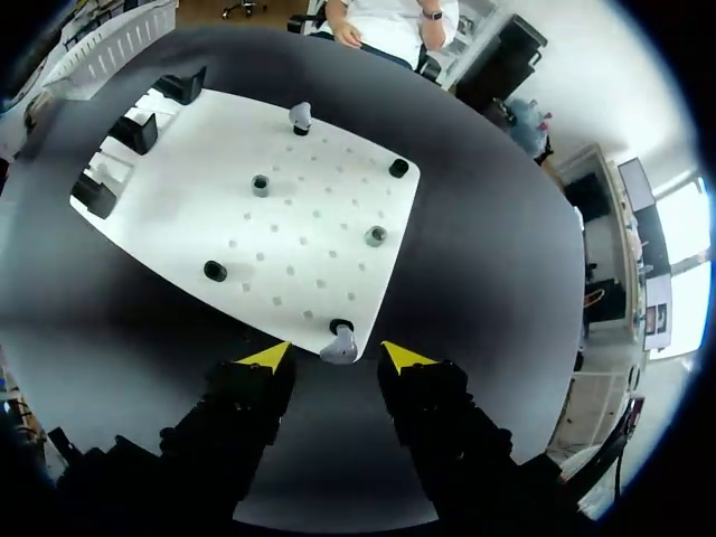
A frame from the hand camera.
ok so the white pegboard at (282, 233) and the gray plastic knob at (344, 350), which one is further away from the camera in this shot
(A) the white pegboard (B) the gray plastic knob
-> (A) the white pegboard
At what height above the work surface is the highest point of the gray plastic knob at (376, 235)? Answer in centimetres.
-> 1.7 cm
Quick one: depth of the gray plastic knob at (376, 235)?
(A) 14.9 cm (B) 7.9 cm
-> (A) 14.9 cm
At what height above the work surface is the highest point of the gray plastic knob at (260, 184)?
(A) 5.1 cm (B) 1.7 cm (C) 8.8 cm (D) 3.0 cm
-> (B) 1.7 cm
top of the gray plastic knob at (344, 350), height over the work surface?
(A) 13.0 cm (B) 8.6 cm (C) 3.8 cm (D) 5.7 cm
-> (C) 3.8 cm
